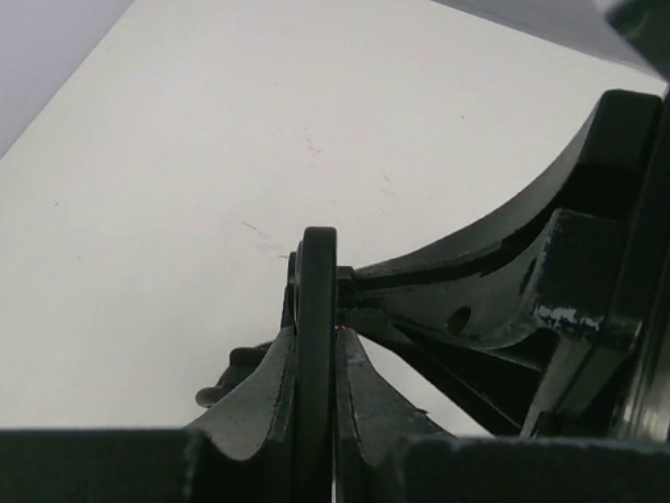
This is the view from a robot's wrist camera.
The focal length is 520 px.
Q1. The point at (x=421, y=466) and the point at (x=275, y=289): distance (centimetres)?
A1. Roughly 36.6 centimeters

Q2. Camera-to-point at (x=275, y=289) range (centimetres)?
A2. Roughly 39.4 centimeters

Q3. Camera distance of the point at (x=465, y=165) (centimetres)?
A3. Roughly 42.1 centimeters

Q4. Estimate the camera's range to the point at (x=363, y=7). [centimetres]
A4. Roughly 49.1 centimeters

